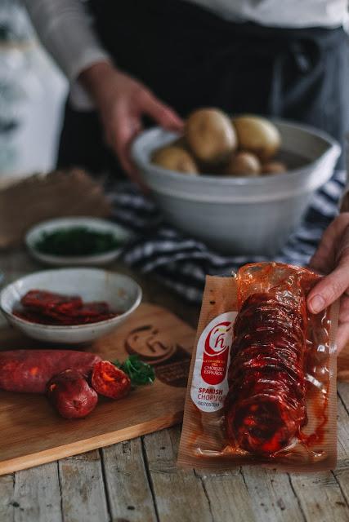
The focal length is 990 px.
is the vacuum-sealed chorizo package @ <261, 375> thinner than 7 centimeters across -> nope
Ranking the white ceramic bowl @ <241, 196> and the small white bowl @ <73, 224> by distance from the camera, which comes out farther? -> The small white bowl is further.
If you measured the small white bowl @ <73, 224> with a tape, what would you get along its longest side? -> That's around 14.5 centimeters.
